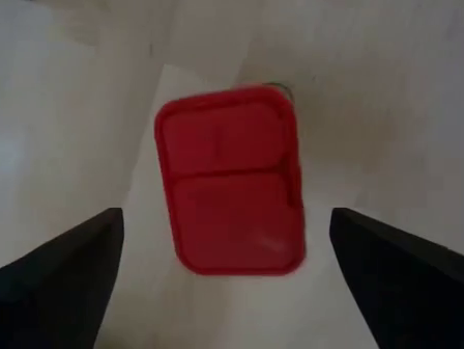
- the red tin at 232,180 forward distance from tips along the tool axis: 0.4 inches
